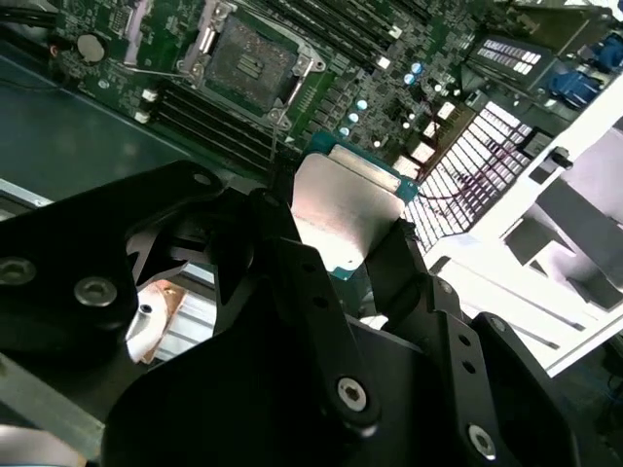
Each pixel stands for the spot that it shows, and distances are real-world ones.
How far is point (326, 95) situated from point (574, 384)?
6.881 ft

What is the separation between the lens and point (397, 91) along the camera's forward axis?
1.028 ft

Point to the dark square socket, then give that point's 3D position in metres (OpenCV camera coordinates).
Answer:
(255,61), at (-0.043, -0.134, 0.302)

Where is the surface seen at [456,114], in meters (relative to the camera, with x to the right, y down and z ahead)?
(0.116, -0.093, 0.306)

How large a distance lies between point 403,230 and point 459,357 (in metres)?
0.065

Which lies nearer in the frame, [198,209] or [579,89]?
[198,209]

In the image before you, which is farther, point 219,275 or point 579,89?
point 579,89

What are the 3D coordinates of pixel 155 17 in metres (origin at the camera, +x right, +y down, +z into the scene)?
(-0.117, -0.162, 0.290)

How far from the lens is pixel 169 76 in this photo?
310mm

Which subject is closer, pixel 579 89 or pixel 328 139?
pixel 328 139

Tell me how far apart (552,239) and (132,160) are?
370 mm

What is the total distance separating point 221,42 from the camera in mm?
295

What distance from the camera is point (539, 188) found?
0.193m

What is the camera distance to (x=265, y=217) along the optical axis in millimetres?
100

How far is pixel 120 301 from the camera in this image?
63 millimetres

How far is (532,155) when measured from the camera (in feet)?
0.624

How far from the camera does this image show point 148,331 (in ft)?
1.455

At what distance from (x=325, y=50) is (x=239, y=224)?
0.240m

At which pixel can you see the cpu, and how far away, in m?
(344, 206), 0.143 m
